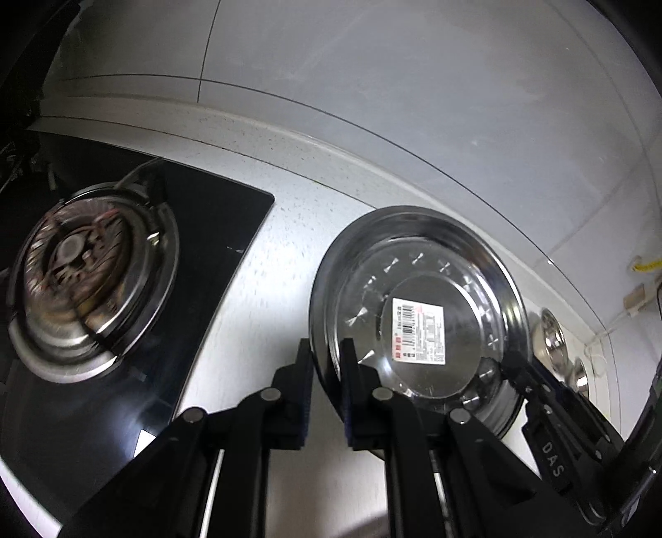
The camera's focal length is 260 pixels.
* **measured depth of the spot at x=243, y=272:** 21.2 cm
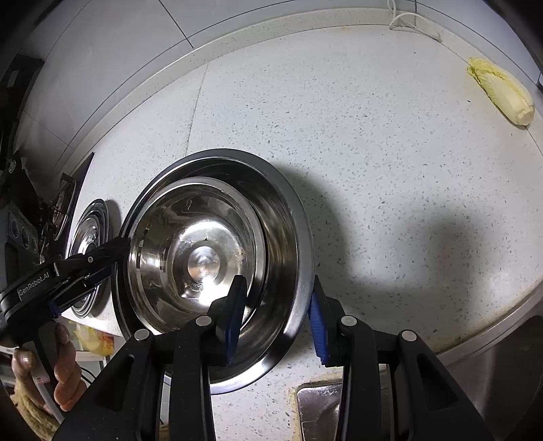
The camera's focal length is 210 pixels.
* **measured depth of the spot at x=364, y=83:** 21.3 cm
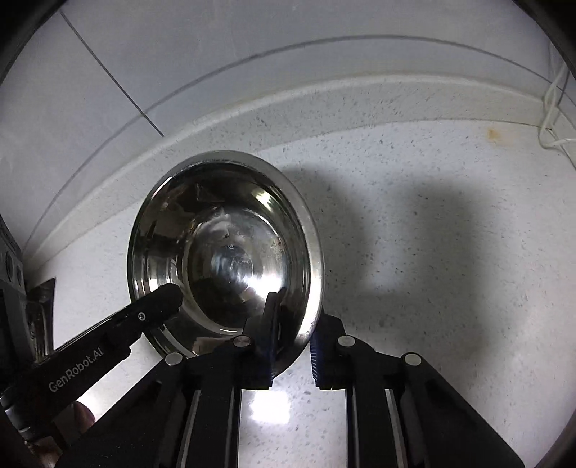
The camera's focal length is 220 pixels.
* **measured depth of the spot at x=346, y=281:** 13.2 cm
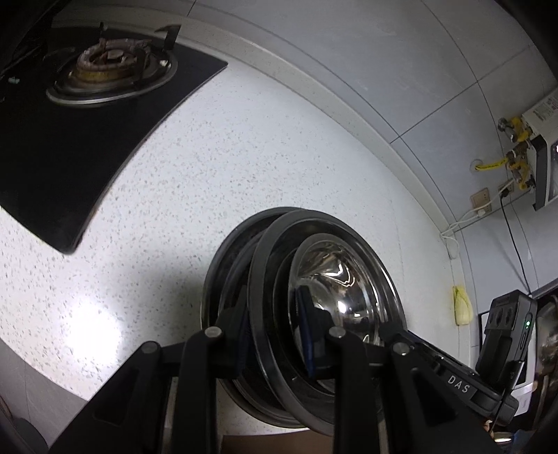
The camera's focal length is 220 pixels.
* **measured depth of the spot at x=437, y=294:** 44.3 cm
